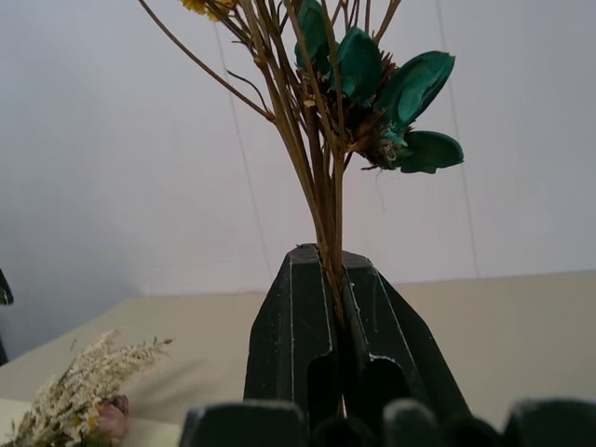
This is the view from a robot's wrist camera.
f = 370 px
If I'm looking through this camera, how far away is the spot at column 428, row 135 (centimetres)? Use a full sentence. Relative to the camera, the spot at column 428, row 135 sits at a depth of 9.2 cm.
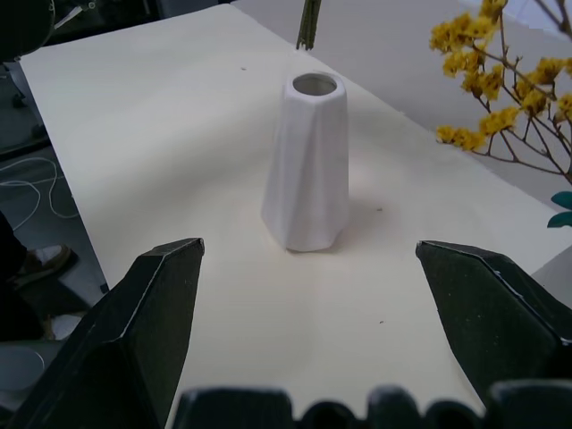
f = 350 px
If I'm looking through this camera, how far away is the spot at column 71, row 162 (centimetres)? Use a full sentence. Relative to the camera, the spot at column 71, row 162 sits at a depth of 39.8 cm.
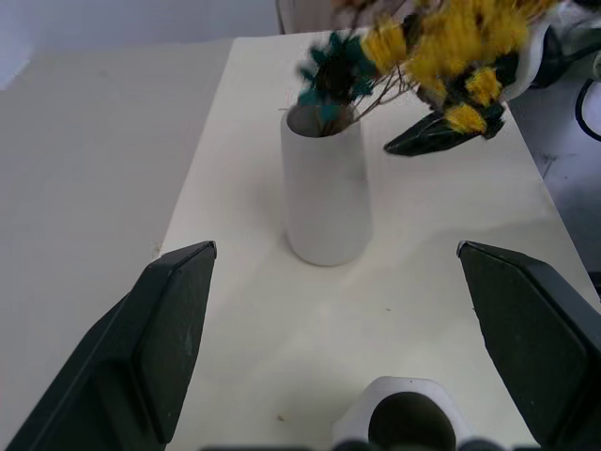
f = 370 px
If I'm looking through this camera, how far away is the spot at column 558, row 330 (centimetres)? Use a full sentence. Relative to the camera, the spot at column 558, row 330 sits at a depth of 6.5 cm.
